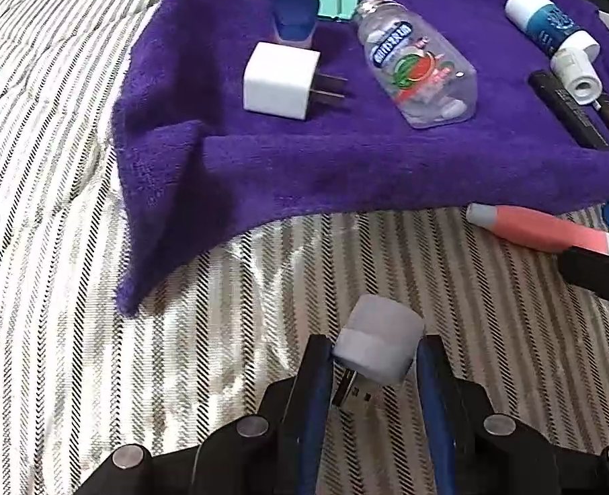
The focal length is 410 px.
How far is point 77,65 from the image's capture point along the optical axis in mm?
197

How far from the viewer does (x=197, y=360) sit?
0.13 meters

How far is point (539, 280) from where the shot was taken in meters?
0.16

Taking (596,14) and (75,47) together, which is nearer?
(75,47)

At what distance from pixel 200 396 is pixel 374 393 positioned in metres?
0.06

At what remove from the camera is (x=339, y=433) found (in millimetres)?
125

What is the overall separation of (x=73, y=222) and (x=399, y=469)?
0.506 ft

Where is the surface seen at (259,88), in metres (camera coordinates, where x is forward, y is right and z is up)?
(0.165, -0.020, 0.066)

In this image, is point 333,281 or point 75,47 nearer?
point 333,281

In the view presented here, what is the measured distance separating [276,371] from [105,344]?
62mm

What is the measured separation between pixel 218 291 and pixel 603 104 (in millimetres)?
268

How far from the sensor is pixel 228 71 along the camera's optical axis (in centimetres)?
19.2

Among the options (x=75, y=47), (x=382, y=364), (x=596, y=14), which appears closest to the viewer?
(x=382, y=364)

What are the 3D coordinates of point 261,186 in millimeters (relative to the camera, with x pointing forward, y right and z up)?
(140, -15, 21)

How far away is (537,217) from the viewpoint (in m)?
0.16

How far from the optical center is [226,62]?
19.4 cm

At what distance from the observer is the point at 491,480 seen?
0.198 feet

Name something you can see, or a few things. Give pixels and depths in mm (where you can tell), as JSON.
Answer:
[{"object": "striped bed", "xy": [11, 314]}, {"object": "small white USB plug", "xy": [380, 344], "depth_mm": 107}]
